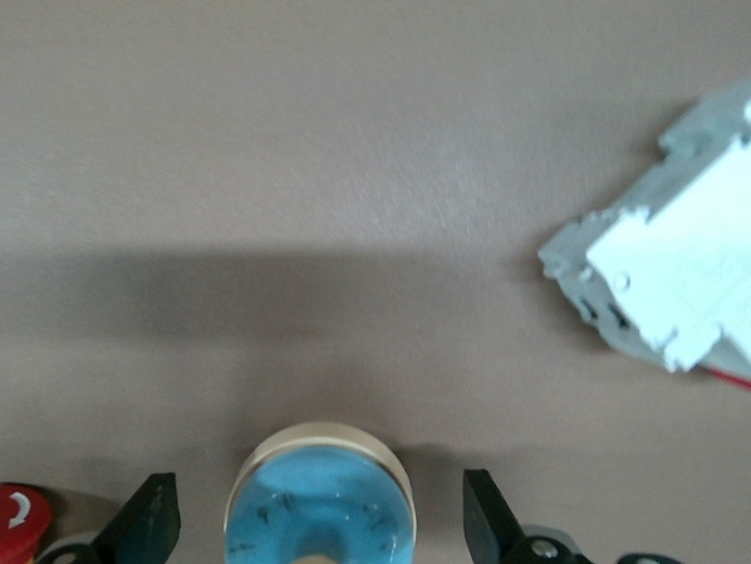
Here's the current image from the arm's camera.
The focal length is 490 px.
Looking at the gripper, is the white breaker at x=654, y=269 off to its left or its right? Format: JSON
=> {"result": "right"}
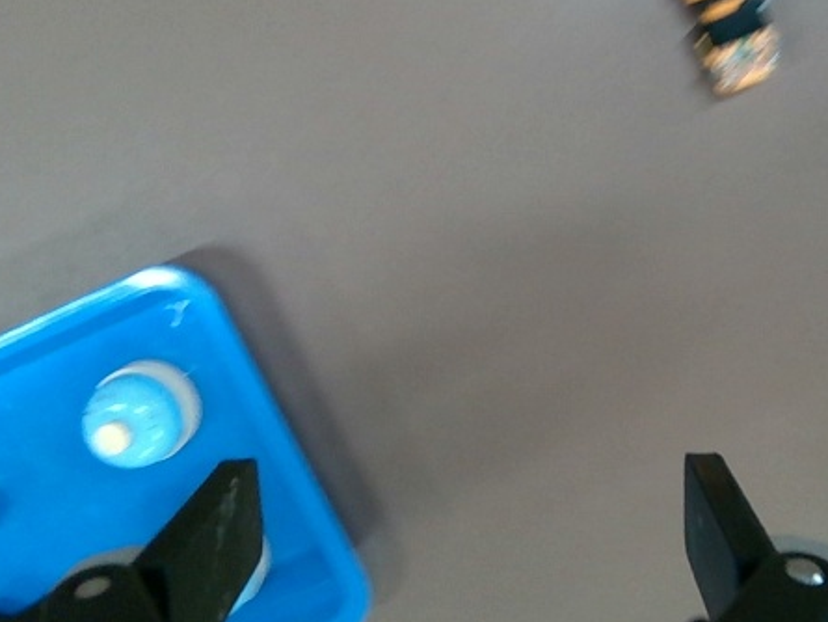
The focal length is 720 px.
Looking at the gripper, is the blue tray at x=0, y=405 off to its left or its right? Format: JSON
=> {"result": "left"}
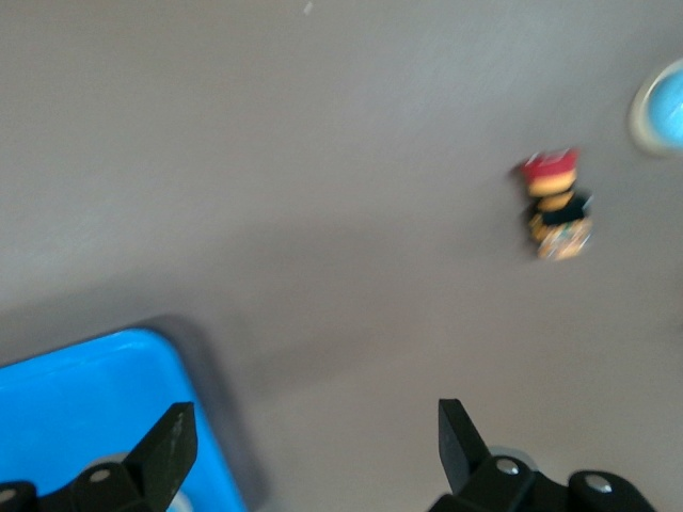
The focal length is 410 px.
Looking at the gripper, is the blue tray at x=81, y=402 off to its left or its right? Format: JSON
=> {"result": "left"}
